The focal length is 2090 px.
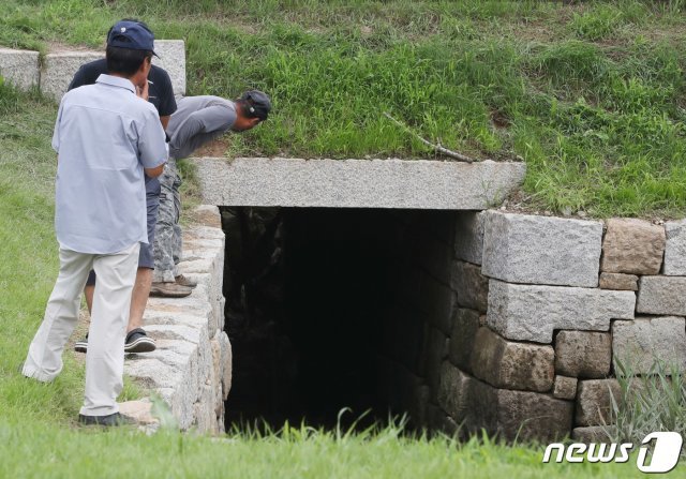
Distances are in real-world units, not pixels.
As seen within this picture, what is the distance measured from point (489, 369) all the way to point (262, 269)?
9373 millimetres

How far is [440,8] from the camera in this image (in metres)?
19.9

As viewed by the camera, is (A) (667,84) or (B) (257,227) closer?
(A) (667,84)

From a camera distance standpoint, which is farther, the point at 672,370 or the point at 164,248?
the point at 672,370

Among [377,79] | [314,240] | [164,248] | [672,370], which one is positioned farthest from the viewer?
[314,240]

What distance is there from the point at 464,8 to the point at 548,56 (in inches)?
78.1

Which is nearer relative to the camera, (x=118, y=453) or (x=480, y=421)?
(x=118, y=453)

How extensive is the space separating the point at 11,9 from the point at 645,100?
19.3ft

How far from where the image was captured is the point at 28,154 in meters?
15.7

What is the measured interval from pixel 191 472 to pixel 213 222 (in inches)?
365

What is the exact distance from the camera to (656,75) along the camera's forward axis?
18141mm

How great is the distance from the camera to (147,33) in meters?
8.40

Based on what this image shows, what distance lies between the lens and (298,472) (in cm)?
642

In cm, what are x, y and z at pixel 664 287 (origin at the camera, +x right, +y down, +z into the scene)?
(227, 34, 1477)

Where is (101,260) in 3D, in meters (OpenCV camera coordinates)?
(-0.93, 0.08, 8.07)

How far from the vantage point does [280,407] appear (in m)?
21.8

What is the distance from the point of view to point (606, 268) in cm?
1466

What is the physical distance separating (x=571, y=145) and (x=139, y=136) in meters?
8.75

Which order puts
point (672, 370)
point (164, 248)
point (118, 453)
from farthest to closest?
point (672, 370)
point (164, 248)
point (118, 453)

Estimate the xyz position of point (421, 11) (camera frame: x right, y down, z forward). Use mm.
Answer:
(747, -2165, 19844)

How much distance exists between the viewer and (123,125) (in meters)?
7.97

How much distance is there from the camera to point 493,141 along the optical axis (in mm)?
16203

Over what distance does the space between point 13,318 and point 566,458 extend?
346 centimetres
